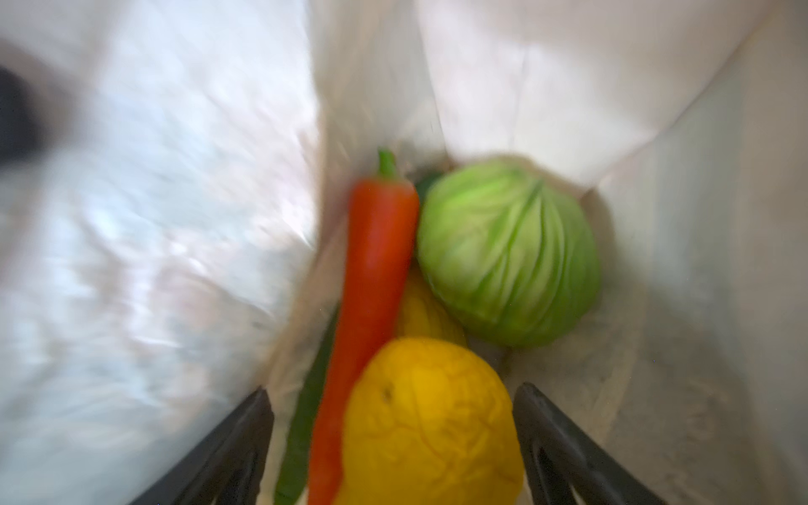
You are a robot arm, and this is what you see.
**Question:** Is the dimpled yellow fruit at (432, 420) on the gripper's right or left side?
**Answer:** right

